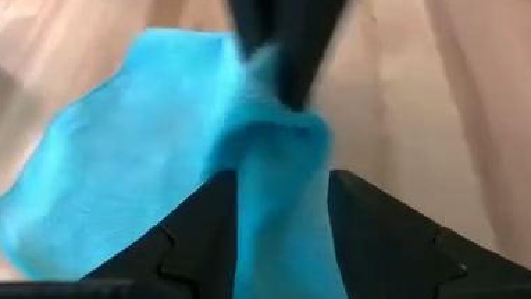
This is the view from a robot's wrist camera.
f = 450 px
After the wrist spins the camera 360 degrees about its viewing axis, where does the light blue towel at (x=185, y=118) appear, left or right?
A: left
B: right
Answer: A
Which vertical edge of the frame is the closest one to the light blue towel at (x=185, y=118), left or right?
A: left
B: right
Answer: A
